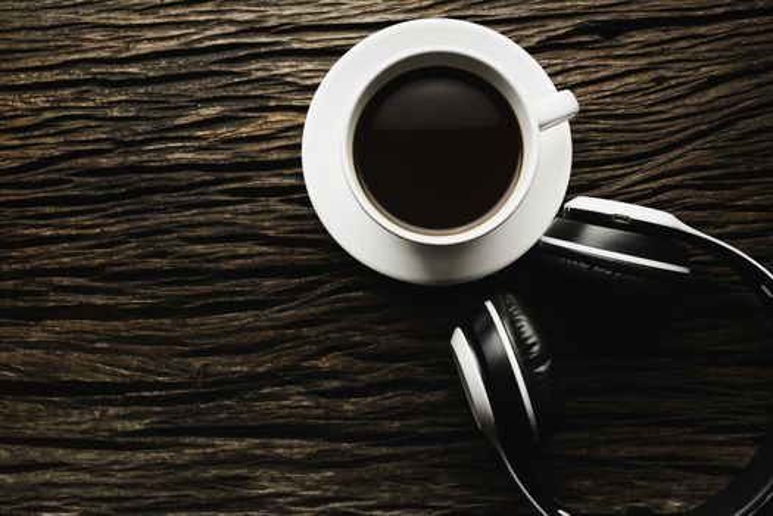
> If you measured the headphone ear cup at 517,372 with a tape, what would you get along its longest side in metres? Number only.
0.081
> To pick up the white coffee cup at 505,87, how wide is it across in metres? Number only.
0.099
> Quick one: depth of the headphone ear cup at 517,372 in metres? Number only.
0.593
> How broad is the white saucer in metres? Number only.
0.143
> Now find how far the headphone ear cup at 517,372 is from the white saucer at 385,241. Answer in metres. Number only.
0.100
